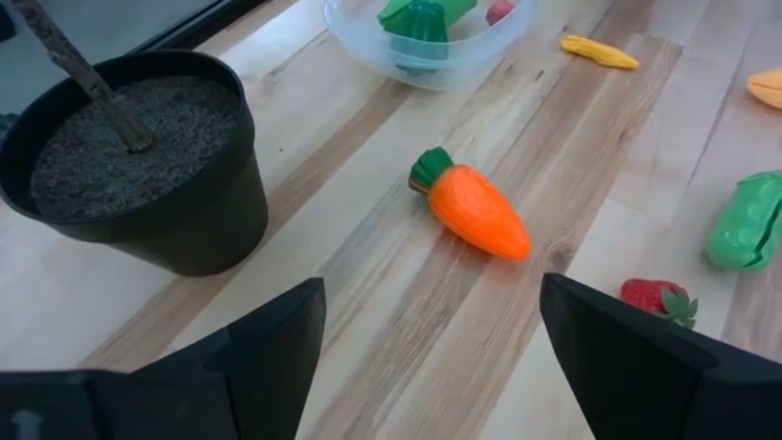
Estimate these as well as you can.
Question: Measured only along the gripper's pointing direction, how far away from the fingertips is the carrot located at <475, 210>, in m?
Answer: 0.132 m

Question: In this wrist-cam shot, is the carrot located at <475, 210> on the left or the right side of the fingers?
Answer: right

